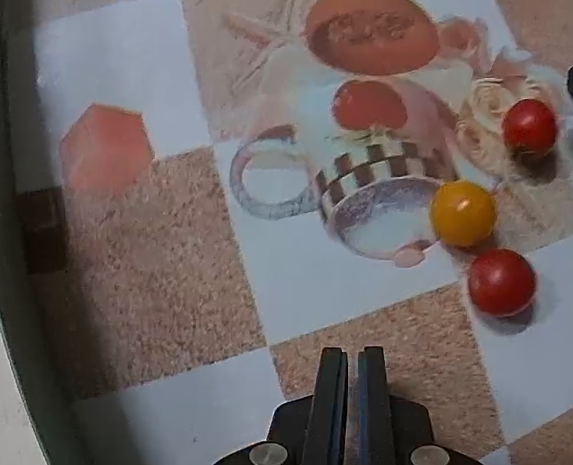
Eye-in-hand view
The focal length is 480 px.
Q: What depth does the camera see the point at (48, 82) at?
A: ~14.6cm
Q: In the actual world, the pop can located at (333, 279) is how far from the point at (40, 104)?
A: I can't see the pop can here.
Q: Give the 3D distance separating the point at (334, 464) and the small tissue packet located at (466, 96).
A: This photo doesn't show any small tissue packet.
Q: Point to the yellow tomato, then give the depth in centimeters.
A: (463, 212), 14.1cm
